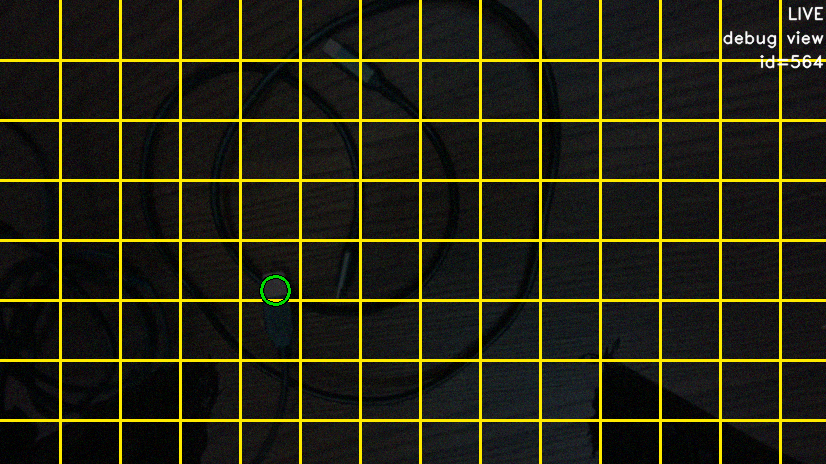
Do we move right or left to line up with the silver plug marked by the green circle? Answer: left
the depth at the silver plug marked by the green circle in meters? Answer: 0.241
